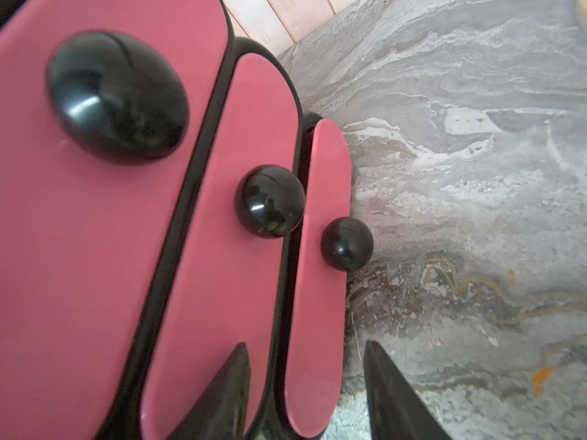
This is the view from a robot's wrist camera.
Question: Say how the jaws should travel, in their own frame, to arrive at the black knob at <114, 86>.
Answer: 52 mm to the left; 88 mm up; 9 mm forward

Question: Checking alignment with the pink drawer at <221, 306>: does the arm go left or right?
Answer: left

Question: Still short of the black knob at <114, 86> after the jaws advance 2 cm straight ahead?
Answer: no

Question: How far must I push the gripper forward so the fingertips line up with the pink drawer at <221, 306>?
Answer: approx. 6 mm

